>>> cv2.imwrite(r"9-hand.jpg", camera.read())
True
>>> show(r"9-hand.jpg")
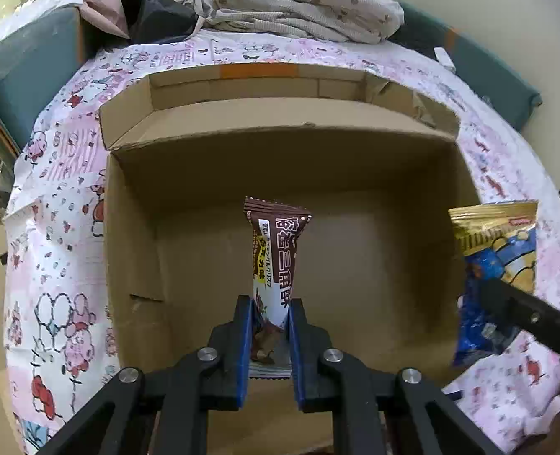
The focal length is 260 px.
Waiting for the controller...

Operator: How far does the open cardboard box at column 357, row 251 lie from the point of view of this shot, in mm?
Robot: 245
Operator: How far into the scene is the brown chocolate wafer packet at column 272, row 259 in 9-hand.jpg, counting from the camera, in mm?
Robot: 108
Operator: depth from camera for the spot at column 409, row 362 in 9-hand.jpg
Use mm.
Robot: 180
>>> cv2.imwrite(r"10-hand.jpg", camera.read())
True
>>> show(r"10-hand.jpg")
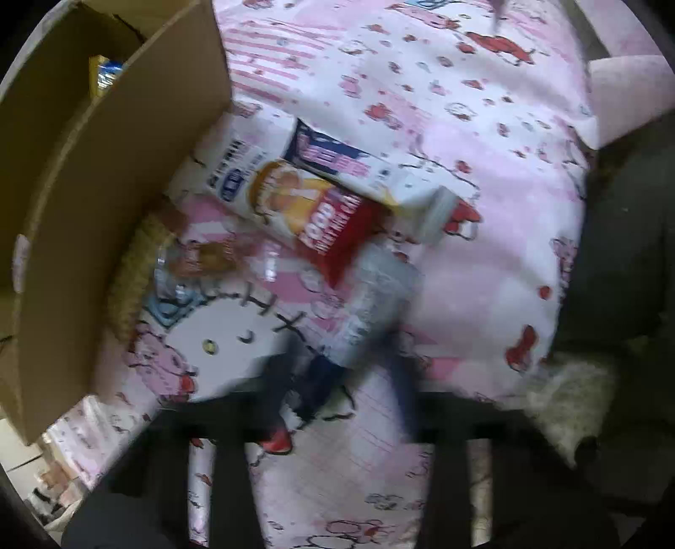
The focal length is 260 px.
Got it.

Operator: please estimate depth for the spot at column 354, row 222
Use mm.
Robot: 113
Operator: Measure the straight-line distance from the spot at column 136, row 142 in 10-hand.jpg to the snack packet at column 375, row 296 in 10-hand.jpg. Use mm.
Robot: 136
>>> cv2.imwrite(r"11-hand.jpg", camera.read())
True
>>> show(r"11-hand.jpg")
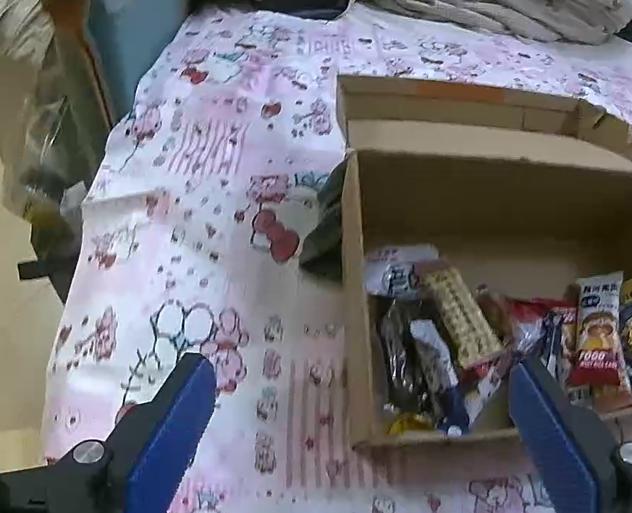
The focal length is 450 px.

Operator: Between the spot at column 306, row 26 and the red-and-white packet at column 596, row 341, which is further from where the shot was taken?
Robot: spot at column 306, row 26
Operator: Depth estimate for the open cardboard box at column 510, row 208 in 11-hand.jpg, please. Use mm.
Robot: 340
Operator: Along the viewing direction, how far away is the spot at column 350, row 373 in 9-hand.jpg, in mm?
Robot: 67
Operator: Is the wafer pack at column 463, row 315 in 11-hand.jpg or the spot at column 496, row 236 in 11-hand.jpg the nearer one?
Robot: wafer pack at column 463, row 315 in 11-hand.jpg
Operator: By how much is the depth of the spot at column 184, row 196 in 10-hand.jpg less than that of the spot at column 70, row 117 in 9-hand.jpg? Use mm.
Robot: 170
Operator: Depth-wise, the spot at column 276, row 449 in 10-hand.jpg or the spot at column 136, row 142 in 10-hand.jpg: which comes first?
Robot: spot at column 136, row 142 in 10-hand.jpg
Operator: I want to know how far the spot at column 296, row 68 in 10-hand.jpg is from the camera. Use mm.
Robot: 131
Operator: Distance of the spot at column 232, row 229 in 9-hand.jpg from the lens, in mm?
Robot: 227
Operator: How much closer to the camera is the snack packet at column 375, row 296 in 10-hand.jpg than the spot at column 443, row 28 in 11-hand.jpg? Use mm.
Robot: 724
